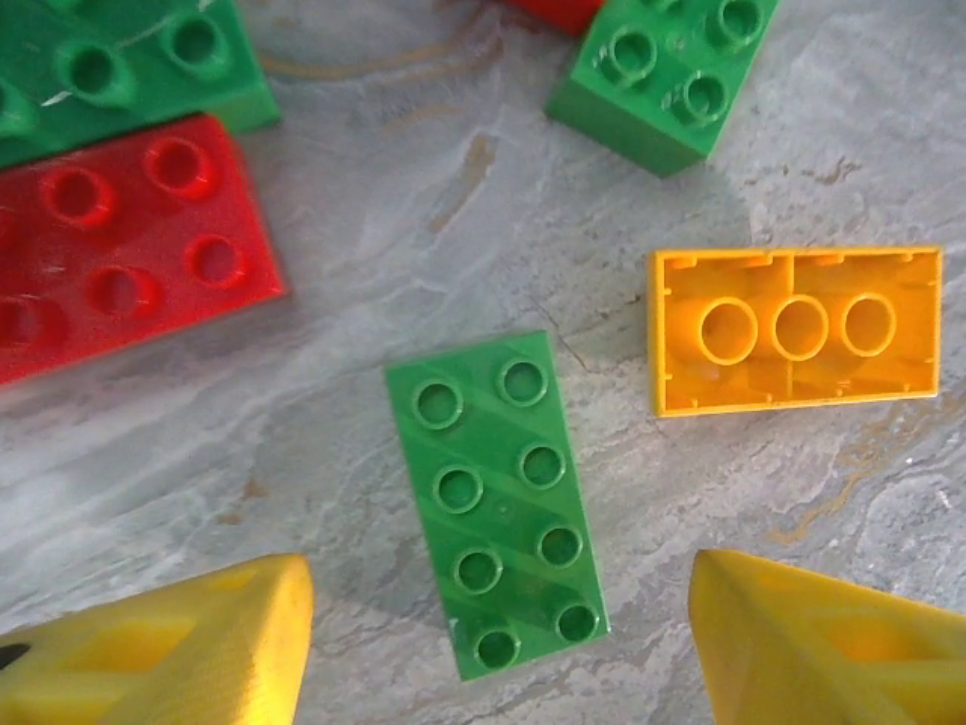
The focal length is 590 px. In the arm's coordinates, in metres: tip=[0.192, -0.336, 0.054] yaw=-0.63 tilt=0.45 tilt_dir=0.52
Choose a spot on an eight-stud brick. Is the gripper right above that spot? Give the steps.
Eight-stud brick: pixel (498, 506)
Going straight down, the gripper lands at: (479, 547)
Error right in the picture: about 0.004 m
Error up in the picture: about 0.007 m
Picture right, in the arm's axes = (cos(yaw), sin(yaw)) = (cos(-0.63), sin(-0.63)) = (0.808, -0.589)
Picture up, in the arm's axes = (-sin(yaw), cos(yaw)) = (0.589, 0.808)
Move = error right * picture right + error up * picture up = 0.004 * (0.808, -0.589) + 0.007 * (0.589, 0.808) = (0.007, 0.003) m
Goal = tip + move = (0.192, -0.336) + (0.007, 0.003) = (0.199, -0.333) m
Distance to move = sqrt(0.007^2 + 0.003^2) = 0.008 m
Lined up (within 0.02 m)? 0.008 < 0.02, so yes
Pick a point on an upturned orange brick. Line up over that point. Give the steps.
Upturned orange brick: pixel (796, 330)
Going straight down, the gripper lands at: (479, 547)
Error right in the picture: about 0.067 m
Error up in the picture: about 0.040 m
Picture right, in the arm's axes = (cos(yaw), sin(yaw)) = (cos(-0.63), sin(-0.63)) = (0.808, -0.589)
Picture up, in the arm's axes = (-sin(yaw), cos(yaw)) = (0.589, 0.808)
Move = error right * picture right + error up * picture up = 0.067 * (0.808, -0.589) + 0.040 * (0.589, 0.808) = (0.078, -0.007) m
Goal = tip + move = (0.192, -0.336) + (0.078, -0.007) = (0.270, -0.343) m
Distance to move = sqrt(0.078^2 + (-0.007)^2) = 0.078 m
Already lined up (within 0.02 m)? 0.078 >= 0.02, so no
